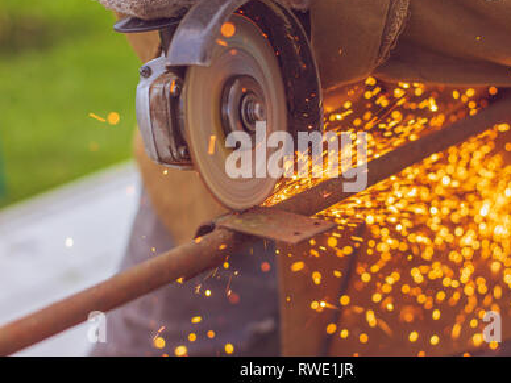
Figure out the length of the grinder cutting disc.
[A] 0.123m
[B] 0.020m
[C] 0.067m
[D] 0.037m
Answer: A
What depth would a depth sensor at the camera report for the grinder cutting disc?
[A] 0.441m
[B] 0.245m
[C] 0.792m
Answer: C
